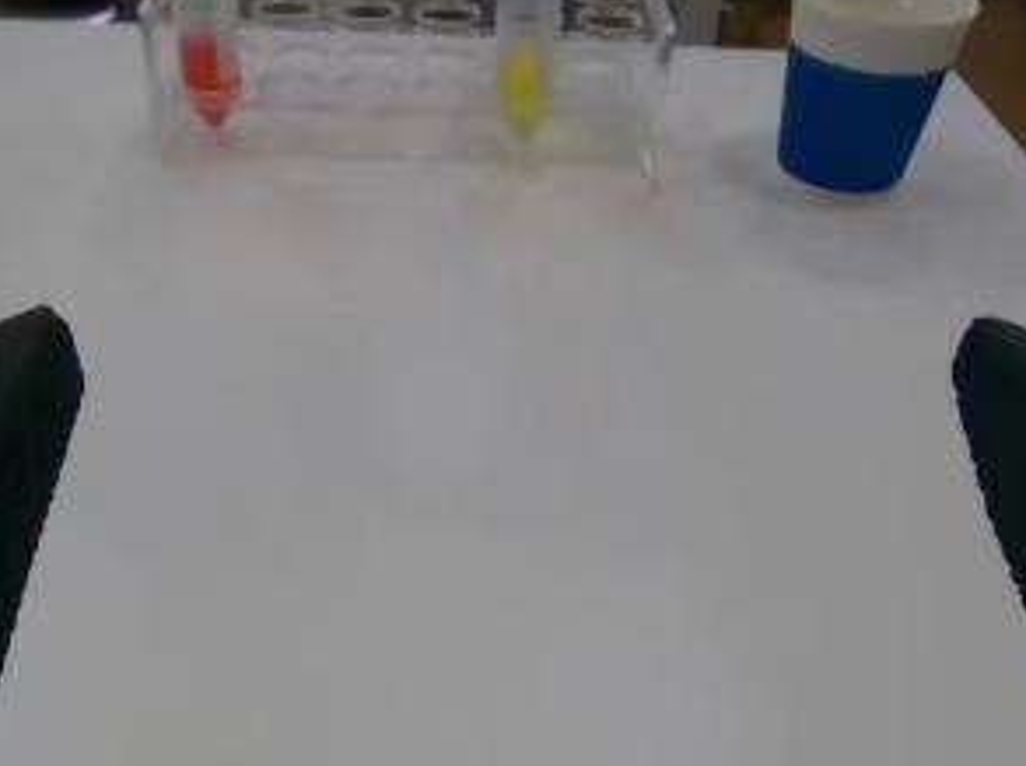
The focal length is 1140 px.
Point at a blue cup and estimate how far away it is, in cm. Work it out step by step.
Location: (880, 15)
Edge pixels: (788, 72), (941, 86)
Apparent size = sqrt((941 - 788)^2 + (86 - 72)^2) = 154 px
True size ≈ 6.4 cm
Depth = focal length * true size / apparent size = 1140 * 6.4 / 154 = 47.4 cm
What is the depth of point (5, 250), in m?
0.479
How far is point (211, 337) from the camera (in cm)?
43.4
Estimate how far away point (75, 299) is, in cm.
45.0
